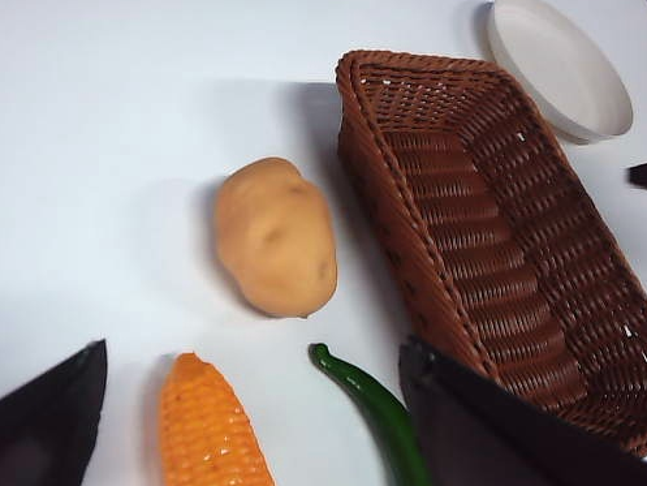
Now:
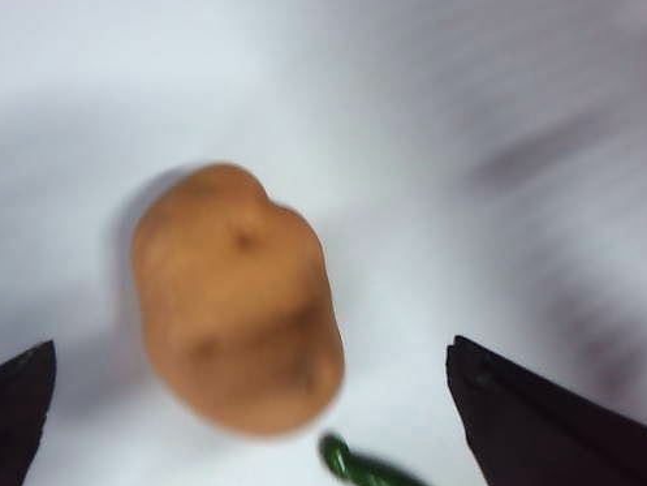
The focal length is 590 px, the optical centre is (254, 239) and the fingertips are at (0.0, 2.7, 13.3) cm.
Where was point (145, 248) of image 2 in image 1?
[233, 188]
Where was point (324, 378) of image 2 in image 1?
[330, 274]
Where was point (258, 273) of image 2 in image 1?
[302, 205]
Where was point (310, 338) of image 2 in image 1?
[326, 247]
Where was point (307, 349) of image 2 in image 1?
[324, 254]
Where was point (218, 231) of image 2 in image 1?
[280, 181]
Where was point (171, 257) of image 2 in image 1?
[253, 189]
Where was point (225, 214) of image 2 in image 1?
[284, 174]
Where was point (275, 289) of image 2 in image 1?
[311, 214]
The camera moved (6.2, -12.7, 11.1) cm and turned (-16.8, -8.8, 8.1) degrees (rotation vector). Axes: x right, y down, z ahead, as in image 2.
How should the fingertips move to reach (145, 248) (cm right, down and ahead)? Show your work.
Match in image 1: (233, 188)
Lens distortion: small
With the camera's turn undone = (233, 188) rotated by (16.8, 8.8, -8.1) degrees = (306, 0)
Parallax in y = 0 - 248 = -248 px
Pixels from centre = 0 - 239 = -239 px
Depth = (focal length * move down - pixels from centre * move ahead) / parallax = (590 * (-12.7) - (-239) * 11.1) / (-248) = (-7493 - (-2652.9)) / (-248) = -4840.1 / (-248) = 19.5 cm
Right of the camera = (x - centre x) * depth / focal length = (145 - 254) * 19.5 / 590 = -3.6 cm
Down from the camera = (y - centre y) * depth / focal length = (248 - 239) * 19.5 / 590 = 0.3 cm
From the fingertips = (right, down, depth) - fingertips = (-3.6, 0.3, 19.5) - (0.0, 2.7, 13.3) = (-3.6, -2.4, 6.2) cm
Between the fingers? no
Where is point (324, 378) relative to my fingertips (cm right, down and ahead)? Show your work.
Match in image 1: (330, 274)
Lens distortion: small
With the camera's turn undone = (330, 274) rotated by (16.8, 8.8, -8.1) degrees = (421, 78)
Parallax in y = 78 - 378 = -300 px
Pixels from centre = 78 - 239 = -161 px
Depth = (focal length * move down - pixels from centre * move ahead) / parallax = (590 * (-12.7) - (-161) * 11.1) / (-300) = (-7493 - (-1787.1)) / (-300) = -5705.9 / (-300) = 19.0 cm
Right of the camera = (x - centre x) * depth / focal length = (324 - 254) * 19.0 / 590 = 2.3 cm
Down from the camera = (y - centre y) * depth / focal length = (378 - 239) * 19.0 / 590 = 4.5 cm
From the fingertips = (right, down, depth) - fingertips = (2.3, 4.5, 19.0) - (0.0, 2.7, 13.3) = (2.3, 1.8, 5.7) cm
Between the fingers? no
